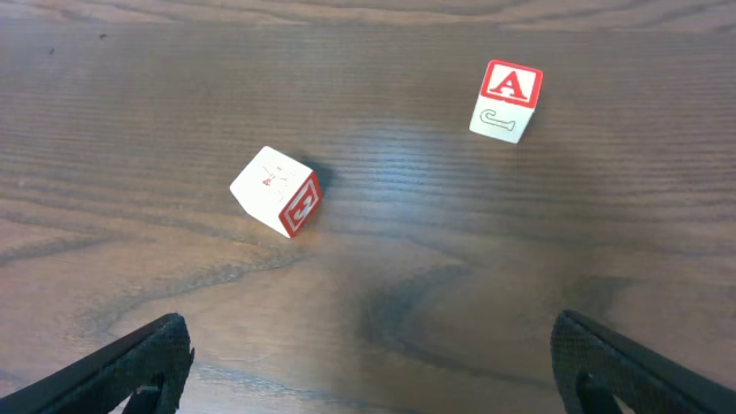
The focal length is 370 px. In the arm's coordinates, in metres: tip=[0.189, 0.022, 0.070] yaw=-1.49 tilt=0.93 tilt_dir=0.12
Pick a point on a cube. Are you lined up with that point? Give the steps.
Cube: at (274, 189)
Going straight down, the gripper lands at: (375, 371)
Error right in the image ≈ -0.046 m
Error up in the image ≈ 0.078 m
Image right, in the arm's axes = (cos(yaw), sin(yaw)) = (cos(-1.49), sin(-1.49)) = (0.081, -0.997)
Image up, in the arm's axes = (-sin(yaw), cos(yaw)) = (0.997, 0.081)
Move = error right * image right + error up * image up = -0.046 * (0.081, -0.997) + 0.078 * (0.997, 0.081) = (0.074, 0.052) m
New position = tip + move = (0.189, 0.022) + (0.074, 0.052) = (0.263, 0.074) m
Distance to move = sqrt(0.074^2 + 0.052^2) = 0.090 m
Lined up (within 0.02 m)? 0.090 >= 0.02, so no
